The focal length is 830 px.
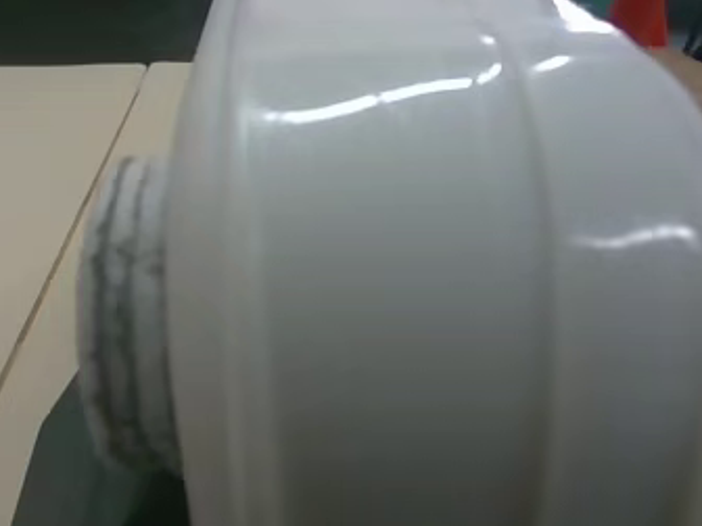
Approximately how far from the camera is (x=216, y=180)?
0.205 ft

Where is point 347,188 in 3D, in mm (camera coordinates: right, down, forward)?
(0, -6, 62)

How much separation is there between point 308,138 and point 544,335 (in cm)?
2.2

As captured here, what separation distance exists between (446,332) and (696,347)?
0.057ft

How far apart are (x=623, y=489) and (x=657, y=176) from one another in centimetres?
2.3

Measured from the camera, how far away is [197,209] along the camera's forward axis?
6.3cm

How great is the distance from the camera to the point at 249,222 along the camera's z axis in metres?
0.061

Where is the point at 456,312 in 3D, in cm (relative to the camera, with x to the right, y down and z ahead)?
(0.7, 0.3, 6.0)

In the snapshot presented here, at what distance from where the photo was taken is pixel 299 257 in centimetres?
6.0

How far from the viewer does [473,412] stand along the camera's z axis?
60mm

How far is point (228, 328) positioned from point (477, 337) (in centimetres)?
1.8

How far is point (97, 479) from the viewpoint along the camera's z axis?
69 mm

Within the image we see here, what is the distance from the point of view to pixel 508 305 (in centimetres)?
6.0

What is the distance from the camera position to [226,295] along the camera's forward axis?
0.197 feet

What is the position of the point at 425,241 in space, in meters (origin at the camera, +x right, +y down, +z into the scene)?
(0.005, -0.002, 0.061)

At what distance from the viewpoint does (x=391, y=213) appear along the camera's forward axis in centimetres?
6.2
